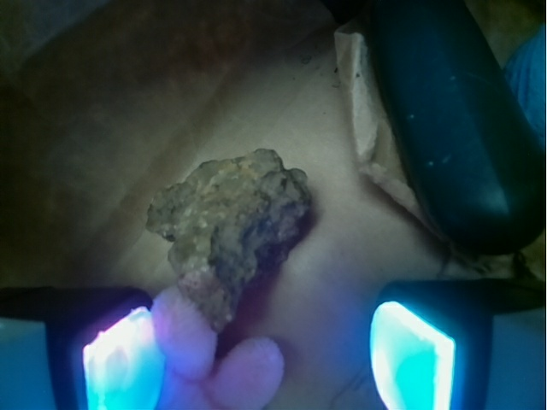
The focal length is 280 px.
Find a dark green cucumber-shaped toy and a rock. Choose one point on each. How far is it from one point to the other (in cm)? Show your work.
Dark green cucumber-shaped toy: at (472, 153), depth ≈ 5.3 cm
Rock: at (232, 219), depth ≈ 5.5 cm
Offset in the image plane ≈ 4.9 cm
Depth offset = 5.5 − 5.3 = 0.2 cm
Total distance = √(offset in the image plane² + depth offset²) = √(4.9² + 0.2²) = 4.9 cm
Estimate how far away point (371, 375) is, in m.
0.069
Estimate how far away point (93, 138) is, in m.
0.074
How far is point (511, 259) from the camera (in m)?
0.066
